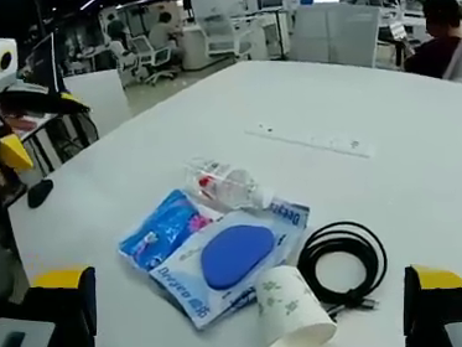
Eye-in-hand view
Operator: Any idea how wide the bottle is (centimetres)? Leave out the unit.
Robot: 6.0
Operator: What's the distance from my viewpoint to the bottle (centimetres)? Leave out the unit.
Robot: 41.2
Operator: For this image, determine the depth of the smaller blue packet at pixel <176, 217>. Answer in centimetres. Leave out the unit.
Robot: 38.8
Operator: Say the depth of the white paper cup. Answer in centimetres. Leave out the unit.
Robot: 18.8
